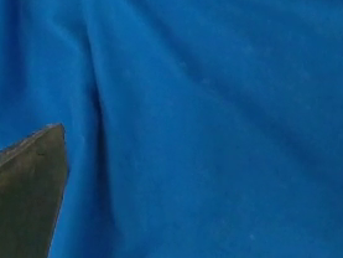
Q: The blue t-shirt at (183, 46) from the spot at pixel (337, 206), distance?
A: 10.4 cm
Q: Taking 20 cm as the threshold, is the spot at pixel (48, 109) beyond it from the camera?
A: Yes
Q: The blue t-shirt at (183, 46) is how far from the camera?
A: 26.2 cm
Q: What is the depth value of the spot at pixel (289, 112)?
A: 23.7 cm
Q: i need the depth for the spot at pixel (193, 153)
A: 25.5 cm
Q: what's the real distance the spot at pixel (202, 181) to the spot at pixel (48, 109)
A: 9.6 cm
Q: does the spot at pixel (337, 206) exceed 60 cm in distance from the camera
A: No
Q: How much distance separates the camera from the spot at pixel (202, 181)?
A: 25.3 cm
